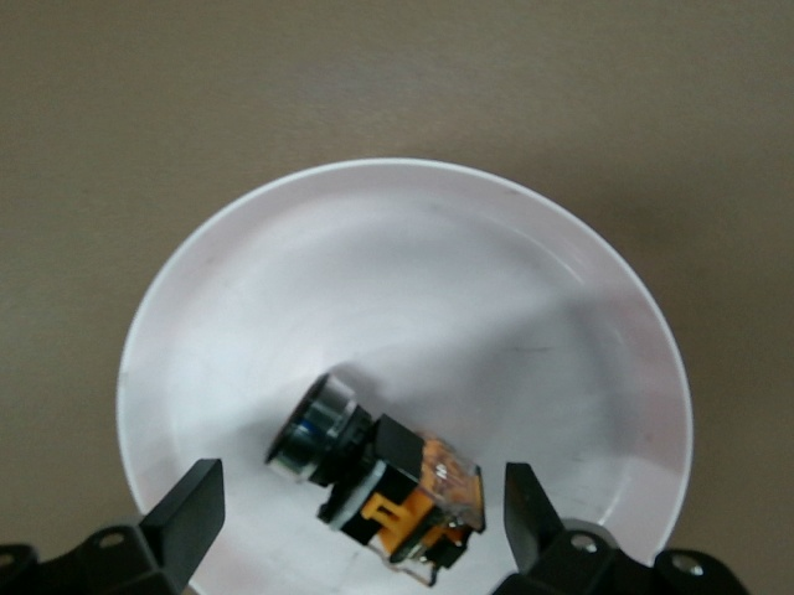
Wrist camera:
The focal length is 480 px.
<question>is the white plate seen at (484, 321) more right than the gripper fingers</question>
<answer>Yes.</answer>
<question>Report the white plate seen at (484, 321)'s offset above or below the gripper's aim line in the gripper frame.</question>
<answer>Up 52 millimetres.</answer>
<question>Work out how far the white plate seen at (484, 321) is from the camera's viewpoint.</question>
<answer>About 162 millimetres.</answer>
